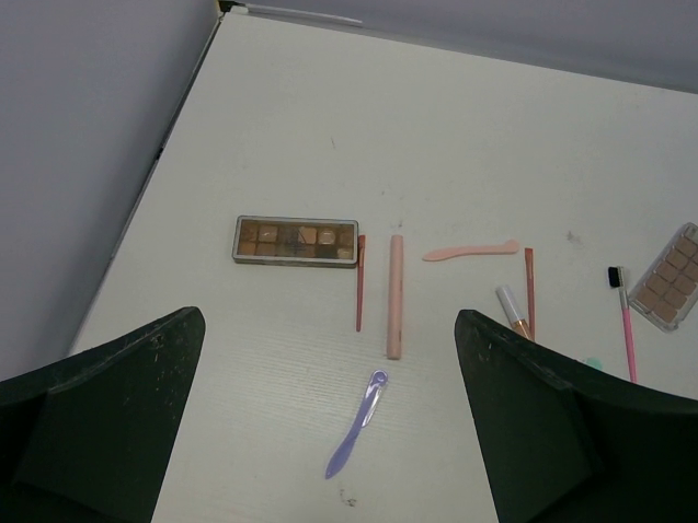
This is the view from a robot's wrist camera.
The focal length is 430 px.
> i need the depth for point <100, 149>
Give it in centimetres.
I'd estimate 43.7 centimetres.
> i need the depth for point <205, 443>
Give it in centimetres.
I'd estimate 37.3 centimetres.
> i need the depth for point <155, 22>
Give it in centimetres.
I'd estimate 48.5 centimetres.
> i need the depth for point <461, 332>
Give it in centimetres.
I'd estimate 14.6 centimetres.
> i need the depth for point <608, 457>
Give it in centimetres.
I'd estimate 6.4 centimetres.
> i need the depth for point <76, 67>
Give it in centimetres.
I'd estimate 38.2 centimetres.
